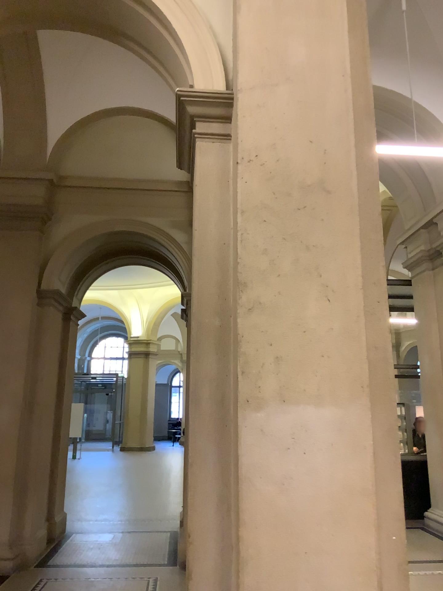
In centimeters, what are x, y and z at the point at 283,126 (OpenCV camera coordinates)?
(29, -73, 221)

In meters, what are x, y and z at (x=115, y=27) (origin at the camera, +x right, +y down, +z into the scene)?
(-0.64, -1.59, 2.99)

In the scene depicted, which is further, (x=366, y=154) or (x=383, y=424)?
(x=366, y=154)

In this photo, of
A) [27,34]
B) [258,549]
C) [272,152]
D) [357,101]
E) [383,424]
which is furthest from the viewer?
[27,34]

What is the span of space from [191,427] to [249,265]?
0.72 metres

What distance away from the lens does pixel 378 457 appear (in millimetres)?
1976

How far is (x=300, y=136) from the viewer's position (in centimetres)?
221

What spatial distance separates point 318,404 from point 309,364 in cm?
16

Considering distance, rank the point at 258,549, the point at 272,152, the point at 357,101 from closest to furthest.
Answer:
the point at 258,549 < the point at 272,152 < the point at 357,101

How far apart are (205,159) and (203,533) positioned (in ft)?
5.41

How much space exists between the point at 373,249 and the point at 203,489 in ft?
4.39

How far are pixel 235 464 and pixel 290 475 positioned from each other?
0.24m

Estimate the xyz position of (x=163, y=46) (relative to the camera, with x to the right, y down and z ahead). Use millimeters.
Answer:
(-325, -1392, 2811)

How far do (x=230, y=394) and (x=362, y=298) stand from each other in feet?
2.35

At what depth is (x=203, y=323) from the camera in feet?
7.09

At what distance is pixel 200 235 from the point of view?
2.26 meters

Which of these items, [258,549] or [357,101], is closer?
[258,549]

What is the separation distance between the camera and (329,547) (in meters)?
1.82

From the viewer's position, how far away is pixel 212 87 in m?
2.43

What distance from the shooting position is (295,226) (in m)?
2.11

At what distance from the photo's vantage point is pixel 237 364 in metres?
2.03

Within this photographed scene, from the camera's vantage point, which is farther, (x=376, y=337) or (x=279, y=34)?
(x=279, y=34)

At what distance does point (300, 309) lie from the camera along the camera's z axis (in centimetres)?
203
